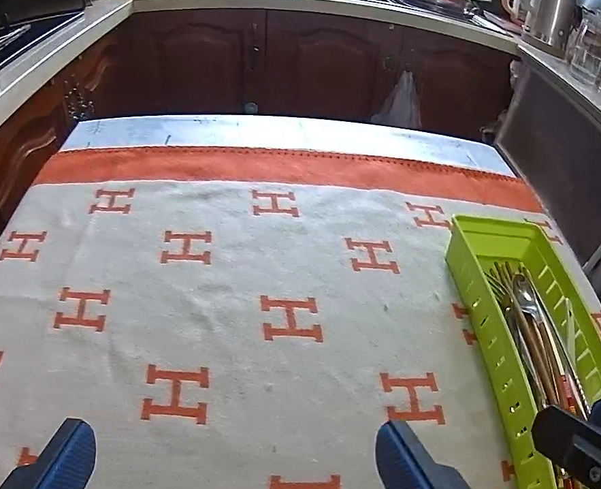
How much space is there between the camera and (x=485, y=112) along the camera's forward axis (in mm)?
1185

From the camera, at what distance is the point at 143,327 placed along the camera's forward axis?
0.31 metres

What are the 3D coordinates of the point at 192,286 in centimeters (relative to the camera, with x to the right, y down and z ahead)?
(-9.2, 3.5, 34.8)

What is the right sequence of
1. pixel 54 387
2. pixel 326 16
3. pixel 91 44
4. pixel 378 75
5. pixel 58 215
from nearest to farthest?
pixel 54 387
pixel 58 215
pixel 91 44
pixel 326 16
pixel 378 75

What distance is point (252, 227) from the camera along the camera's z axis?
1.352 feet

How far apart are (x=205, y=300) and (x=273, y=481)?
160 mm

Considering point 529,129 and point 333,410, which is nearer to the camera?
point 333,410

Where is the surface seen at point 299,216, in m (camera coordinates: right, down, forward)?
(-0.001, -0.029, 0.434)

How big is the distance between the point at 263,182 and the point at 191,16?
0.76 m

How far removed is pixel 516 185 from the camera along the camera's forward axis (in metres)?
0.56

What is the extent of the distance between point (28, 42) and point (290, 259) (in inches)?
26.74

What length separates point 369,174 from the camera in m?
0.51

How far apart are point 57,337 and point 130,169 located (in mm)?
244

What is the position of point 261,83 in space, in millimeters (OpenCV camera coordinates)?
(-97, -452, 1109)

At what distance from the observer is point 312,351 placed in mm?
316

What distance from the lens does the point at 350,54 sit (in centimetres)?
106.8

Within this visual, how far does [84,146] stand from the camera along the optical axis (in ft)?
1.69

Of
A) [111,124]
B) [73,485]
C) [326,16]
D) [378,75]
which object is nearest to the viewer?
[73,485]

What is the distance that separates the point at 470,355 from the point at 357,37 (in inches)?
37.79

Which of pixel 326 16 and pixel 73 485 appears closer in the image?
pixel 73 485

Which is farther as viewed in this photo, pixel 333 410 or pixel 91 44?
pixel 91 44

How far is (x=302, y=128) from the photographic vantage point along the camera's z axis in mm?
588

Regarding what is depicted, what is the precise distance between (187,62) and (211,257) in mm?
874
